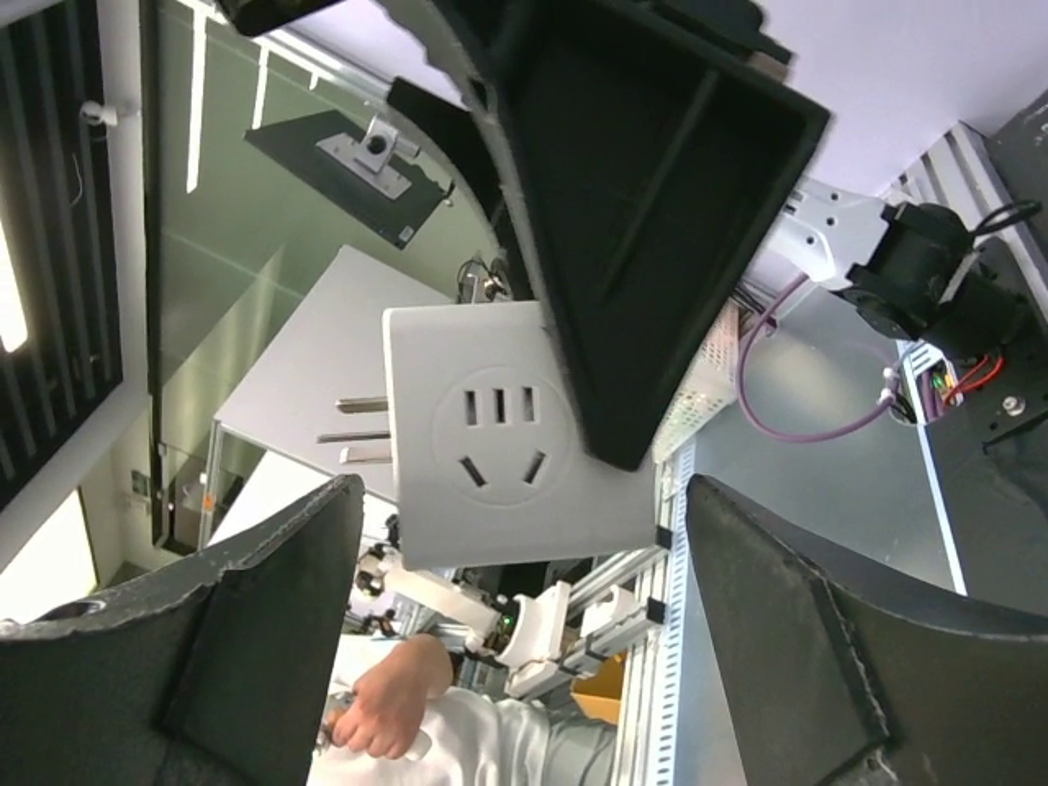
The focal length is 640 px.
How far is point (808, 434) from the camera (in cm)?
67.7
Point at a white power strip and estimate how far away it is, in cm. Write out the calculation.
Pixel: (500, 487)
Edge pixels: (510, 303), (531, 561)
Apparent size = √((531 - 510)² + (561 - 303)²) = 259 px
Real size ≈ 5.7 cm
Distance = focal length · real size / apparent size = 640 · 5.7 / 259 = 14.1 cm
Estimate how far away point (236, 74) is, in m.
2.441
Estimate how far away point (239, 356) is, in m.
3.525
